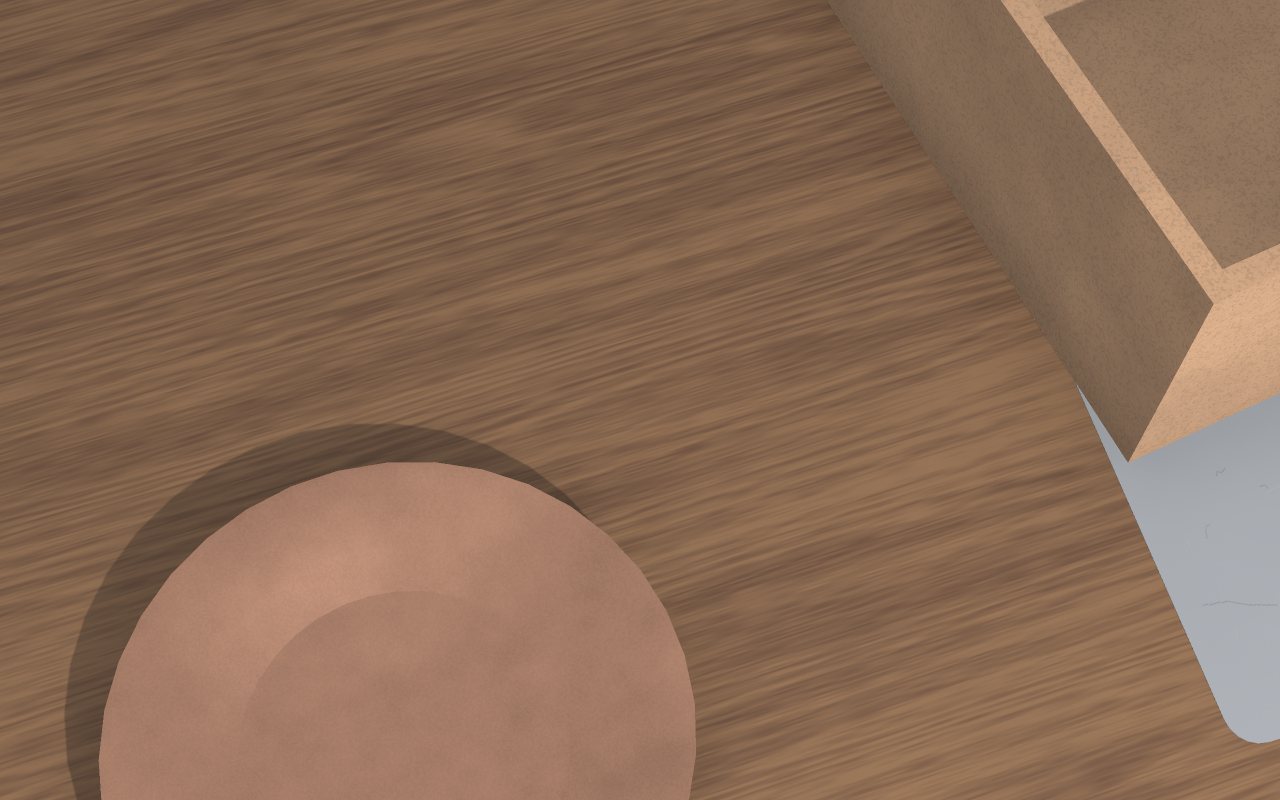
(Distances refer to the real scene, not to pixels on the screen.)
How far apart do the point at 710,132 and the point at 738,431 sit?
13.5 centimetres

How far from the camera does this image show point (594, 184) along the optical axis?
78.7 cm

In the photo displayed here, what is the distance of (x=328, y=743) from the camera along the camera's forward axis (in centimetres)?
67.9

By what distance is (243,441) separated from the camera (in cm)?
73.5

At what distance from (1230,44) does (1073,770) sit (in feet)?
1.05

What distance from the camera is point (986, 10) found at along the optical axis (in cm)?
69.3

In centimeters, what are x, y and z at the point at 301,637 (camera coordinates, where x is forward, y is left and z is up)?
(69.6, 12.0, -8.4)

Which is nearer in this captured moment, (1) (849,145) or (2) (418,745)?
(2) (418,745)

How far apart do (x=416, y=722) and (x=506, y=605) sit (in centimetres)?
5.2

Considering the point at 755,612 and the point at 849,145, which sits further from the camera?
the point at 849,145

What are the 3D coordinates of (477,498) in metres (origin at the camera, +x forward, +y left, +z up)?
(0.706, 0.058, -0.035)

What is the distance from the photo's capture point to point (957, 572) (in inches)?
28.06

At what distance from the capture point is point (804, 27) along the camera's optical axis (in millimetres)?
822

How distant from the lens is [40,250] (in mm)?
772

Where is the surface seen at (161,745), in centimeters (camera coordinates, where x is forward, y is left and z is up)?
(66.8, 16.2, -11.7)

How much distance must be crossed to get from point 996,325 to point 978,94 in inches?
3.58

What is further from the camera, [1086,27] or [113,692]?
[1086,27]

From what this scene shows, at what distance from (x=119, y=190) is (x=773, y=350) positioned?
0.27 metres

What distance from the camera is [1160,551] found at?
28.21 inches

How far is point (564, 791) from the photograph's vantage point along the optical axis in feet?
2.20

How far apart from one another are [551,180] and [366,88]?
89mm
